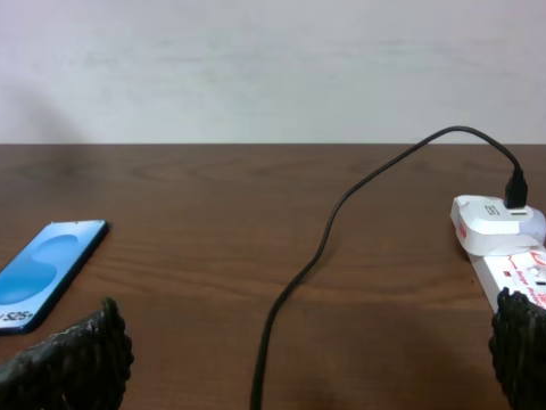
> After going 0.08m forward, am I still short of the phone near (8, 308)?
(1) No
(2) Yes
2
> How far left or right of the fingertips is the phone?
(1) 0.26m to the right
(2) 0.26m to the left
2
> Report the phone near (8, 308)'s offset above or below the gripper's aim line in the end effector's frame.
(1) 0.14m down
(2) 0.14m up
1
